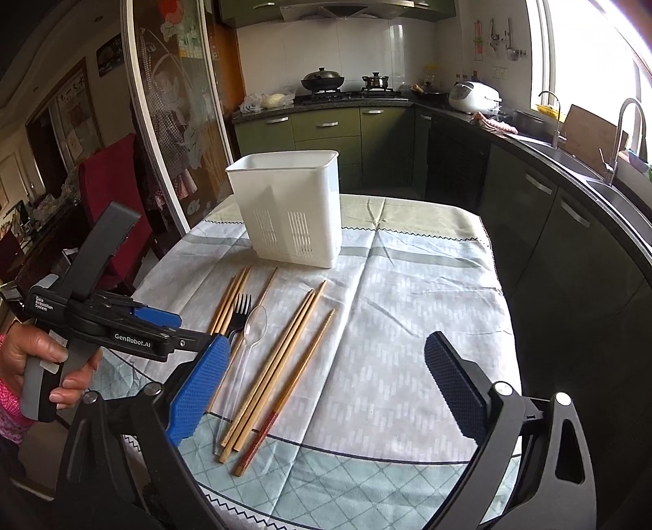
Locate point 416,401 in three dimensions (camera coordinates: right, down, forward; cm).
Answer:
(9.3, 13.2, 21.4)

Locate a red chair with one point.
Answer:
(110, 196)

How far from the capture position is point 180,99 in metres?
0.81

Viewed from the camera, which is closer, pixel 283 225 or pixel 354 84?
pixel 283 225

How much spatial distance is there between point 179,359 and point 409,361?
282 millimetres

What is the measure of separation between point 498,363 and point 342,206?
0.39 metres

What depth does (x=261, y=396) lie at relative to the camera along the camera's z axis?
234 millimetres

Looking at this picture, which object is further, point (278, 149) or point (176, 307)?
point (278, 149)

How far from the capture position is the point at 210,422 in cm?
21.3

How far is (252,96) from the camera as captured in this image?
1522mm

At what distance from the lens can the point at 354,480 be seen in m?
0.16

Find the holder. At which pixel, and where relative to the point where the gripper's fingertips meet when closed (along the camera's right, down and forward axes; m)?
(291, 212), offset (-0.041, -0.108, 0.183)

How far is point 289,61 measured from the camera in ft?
5.08

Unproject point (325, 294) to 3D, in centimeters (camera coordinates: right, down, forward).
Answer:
(0.2, 3.4, 33.0)

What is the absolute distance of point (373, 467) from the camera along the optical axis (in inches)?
6.77

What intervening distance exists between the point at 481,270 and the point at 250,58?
7.503 ft

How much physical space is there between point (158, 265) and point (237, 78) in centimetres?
195.8

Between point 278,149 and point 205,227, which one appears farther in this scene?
point 278,149

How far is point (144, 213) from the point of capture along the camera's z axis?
1.09m

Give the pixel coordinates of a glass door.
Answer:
(171, 122)
